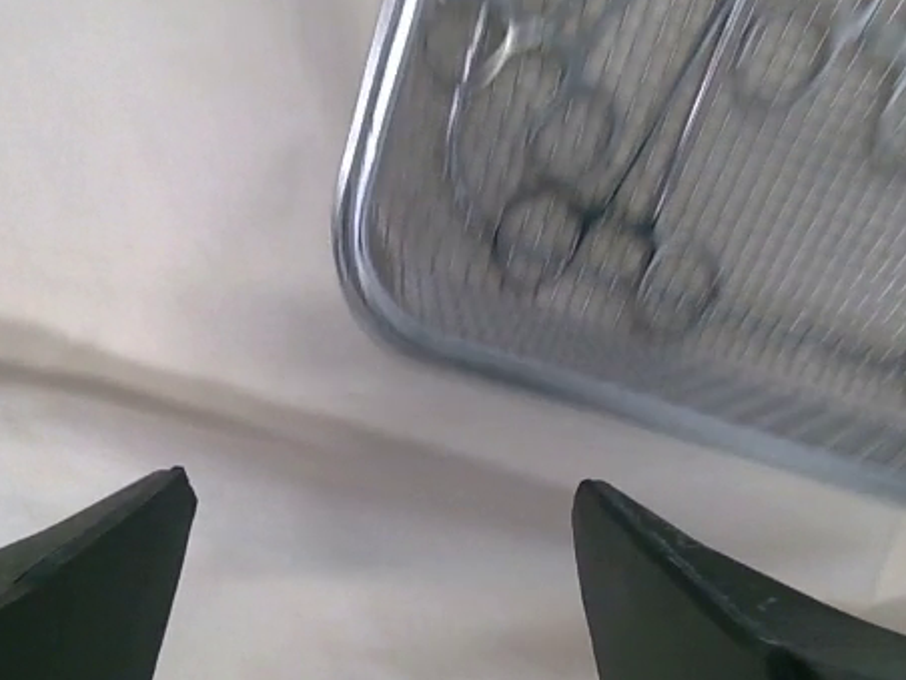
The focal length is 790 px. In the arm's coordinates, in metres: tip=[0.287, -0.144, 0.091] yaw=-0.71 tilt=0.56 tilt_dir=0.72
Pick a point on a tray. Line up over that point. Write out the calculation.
Tray: pixel (842, 245)
Where the gripper would land: (367, 371)
Gap right in the picture ≈ 0.135 m
Gap up in the picture ≈ 0.037 m
Picture right, in the arm's axes = (cos(yaw), sin(yaw)) = (cos(-0.71), sin(-0.71)) = (0.758, -0.652)
Picture up, in the arm's axes = (-sin(yaw), cos(yaw)) = (0.652, 0.758)
Move = gap right · picture right + gap up · picture up = 0.135 · (0.758, -0.652) + 0.037 · (0.652, 0.758) = (0.126, -0.060) m
New position = tip + move = (0.287, -0.144) + (0.126, -0.060) = (0.413, -0.204) m
Distance to move = √(0.126² + (-0.060)²) = 0.140 m
Already lined up (within 0.02 m)? 0.140 ≥ 0.02, so no
